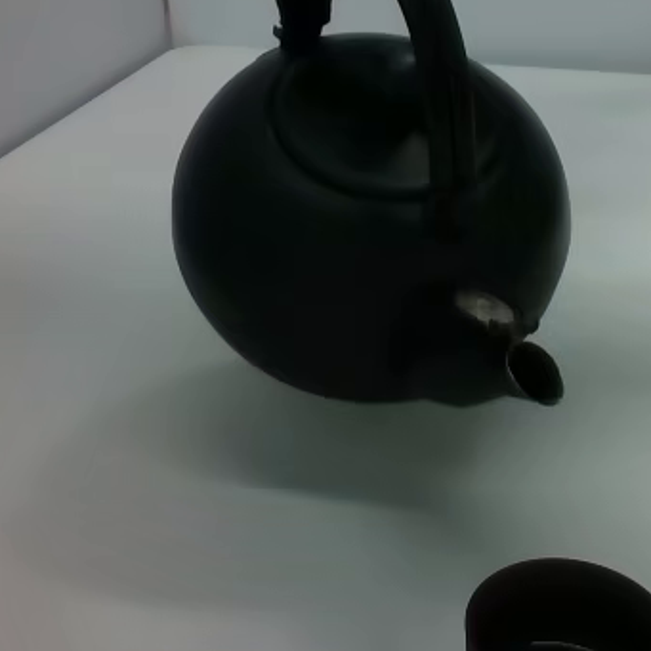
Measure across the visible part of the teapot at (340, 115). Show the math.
True size ≈ 11.0 cm
Endpoints: (215, 96), (557, 149)
Size in the image = √((557 − 215)² + (149 − 96)²) = 346 px
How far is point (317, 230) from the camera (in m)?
0.33
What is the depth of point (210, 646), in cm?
32.7
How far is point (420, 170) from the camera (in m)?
0.33
